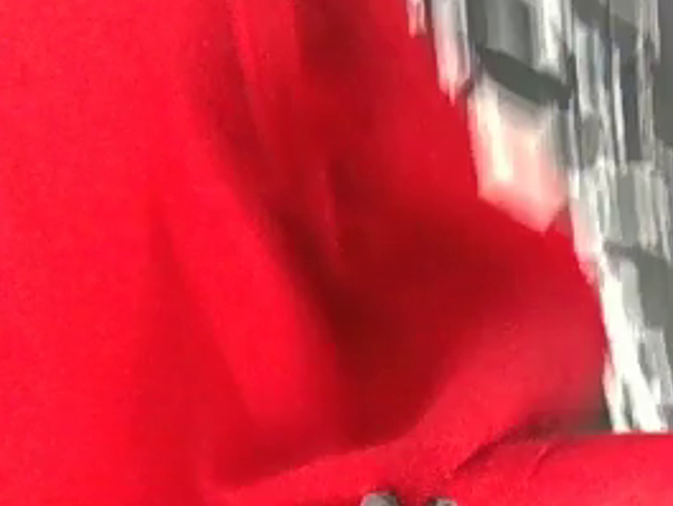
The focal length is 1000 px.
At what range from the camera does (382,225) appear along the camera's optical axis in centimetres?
33.5

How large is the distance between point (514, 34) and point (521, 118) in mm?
28

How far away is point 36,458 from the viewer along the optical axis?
315 millimetres

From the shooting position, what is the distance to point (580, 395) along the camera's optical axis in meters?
0.332

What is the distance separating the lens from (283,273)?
1.044ft

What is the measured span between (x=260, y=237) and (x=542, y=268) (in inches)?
3.73

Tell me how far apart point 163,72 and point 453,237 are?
0.107 meters

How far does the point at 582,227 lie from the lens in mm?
343

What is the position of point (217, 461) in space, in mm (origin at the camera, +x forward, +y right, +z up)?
(308, -37, -65)

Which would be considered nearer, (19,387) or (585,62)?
(19,387)

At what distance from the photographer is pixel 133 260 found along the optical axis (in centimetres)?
32.1

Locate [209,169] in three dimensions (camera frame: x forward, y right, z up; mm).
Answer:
(326, -39, 25)

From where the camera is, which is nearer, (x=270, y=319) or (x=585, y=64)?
(x=270, y=319)

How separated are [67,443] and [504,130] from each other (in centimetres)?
17.6

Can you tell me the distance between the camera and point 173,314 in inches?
12.51

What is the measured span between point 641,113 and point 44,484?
232mm

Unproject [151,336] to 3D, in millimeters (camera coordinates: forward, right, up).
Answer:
(316, -57, -27)

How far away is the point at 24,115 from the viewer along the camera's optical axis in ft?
1.101

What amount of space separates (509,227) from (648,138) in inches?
2.28

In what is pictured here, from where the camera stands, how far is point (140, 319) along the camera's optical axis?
317 mm
